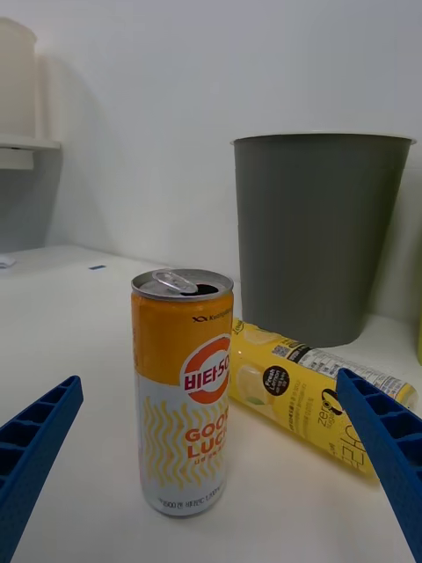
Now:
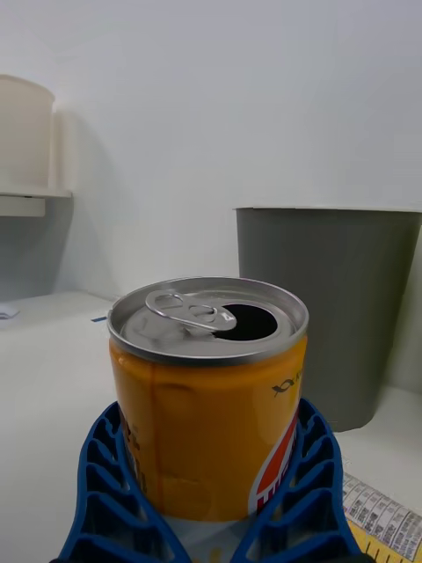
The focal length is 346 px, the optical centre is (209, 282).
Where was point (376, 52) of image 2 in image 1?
out of view
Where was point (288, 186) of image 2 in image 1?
[281, 128]
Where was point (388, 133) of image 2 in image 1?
[379, 69]
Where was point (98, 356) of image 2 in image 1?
[100, 296]
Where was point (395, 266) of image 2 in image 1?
[382, 191]
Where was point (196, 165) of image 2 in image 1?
[189, 110]
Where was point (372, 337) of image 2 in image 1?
[360, 259]
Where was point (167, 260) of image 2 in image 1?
[161, 208]
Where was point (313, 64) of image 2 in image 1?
out of view
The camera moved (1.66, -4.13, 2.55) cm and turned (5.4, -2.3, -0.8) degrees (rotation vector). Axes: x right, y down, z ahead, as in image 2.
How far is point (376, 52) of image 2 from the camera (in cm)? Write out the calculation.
Same point in image 1: out of view, so can't triangulate
Depth ≈ 41.1 cm
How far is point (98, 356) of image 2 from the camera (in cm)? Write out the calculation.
Same point in image 1: (100, 296)
Lens distortion: small
With the camera's turn undone = (100, 296) rotated by (-5.4, 2.3, 0.8) degrees = (114, 327)
Shift in y = 327 - 356 = -29 px
Pixels from centre = 327 - 282 = 45 px
Depth = (focal length · move down - pixels from centre · move ahead) / shift = (346 · (-4.13) - 45 · 2.55) / (-29) = (-1428.98 - 114.75) / (-29) = -1543.73 / (-29) = 53.2 cm
